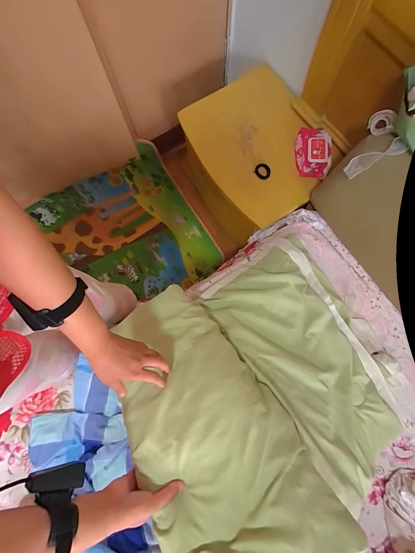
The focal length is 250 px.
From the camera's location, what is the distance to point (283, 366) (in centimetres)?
59.9

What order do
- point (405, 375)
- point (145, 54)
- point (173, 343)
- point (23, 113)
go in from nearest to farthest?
point (173, 343)
point (405, 375)
point (23, 113)
point (145, 54)

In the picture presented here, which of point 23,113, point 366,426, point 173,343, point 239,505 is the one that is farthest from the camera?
point 23,113

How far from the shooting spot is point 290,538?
0.379 metres

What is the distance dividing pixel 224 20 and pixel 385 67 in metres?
0.538

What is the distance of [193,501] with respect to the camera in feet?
1.403

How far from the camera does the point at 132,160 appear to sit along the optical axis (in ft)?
3.764

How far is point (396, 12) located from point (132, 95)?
1.130 metres

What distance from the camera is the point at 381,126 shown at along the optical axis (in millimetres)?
571

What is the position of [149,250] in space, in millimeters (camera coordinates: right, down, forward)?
(-292, -132, 1256)

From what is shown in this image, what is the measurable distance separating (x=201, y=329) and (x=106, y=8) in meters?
1.141

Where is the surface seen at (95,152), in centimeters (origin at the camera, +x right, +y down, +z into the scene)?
(-47.1, -52.4, 105.7)

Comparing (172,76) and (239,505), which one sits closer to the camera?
(239,505)

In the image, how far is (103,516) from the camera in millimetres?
366

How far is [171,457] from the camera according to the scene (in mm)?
448

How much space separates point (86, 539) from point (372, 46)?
3.777 ft

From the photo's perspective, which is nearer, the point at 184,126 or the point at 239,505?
the point at 239,505

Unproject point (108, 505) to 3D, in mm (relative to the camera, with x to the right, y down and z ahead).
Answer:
(-150, 347, 379)

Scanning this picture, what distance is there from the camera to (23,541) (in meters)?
0.288

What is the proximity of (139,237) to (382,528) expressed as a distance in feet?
4.292

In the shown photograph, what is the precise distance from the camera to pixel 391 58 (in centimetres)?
62.4

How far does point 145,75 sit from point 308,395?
1.397 metres

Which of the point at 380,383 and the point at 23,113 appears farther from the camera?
the point at 23,113
